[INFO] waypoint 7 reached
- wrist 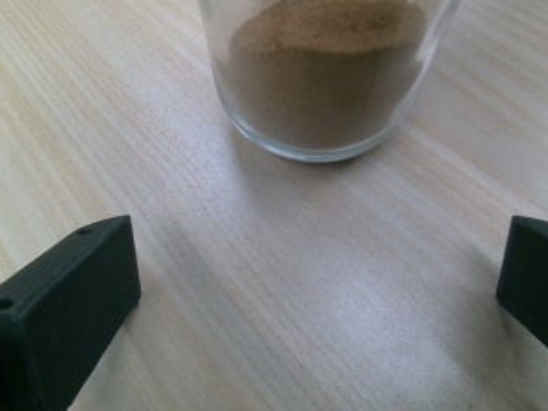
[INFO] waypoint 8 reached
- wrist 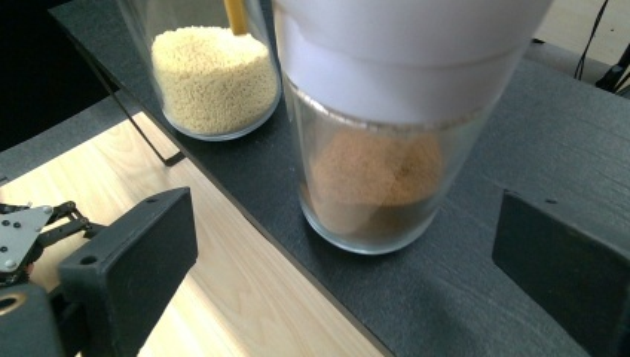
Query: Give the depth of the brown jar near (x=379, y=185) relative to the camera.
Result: 9.7cm
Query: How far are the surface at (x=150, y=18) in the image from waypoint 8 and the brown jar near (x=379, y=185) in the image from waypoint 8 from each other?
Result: 11.8cm
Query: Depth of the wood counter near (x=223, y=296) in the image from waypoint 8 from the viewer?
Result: 33.7cm
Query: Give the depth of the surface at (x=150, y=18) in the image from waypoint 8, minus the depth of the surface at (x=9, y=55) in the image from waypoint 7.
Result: -4.8cm
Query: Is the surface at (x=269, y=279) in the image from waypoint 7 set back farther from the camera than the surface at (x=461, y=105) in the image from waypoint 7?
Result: nope
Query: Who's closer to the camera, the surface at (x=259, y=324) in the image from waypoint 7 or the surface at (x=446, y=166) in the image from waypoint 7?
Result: the surface at (x=259, y=324) in the image from waypoint 7
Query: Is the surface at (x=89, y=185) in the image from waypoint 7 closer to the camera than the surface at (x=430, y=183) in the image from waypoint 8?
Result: nope
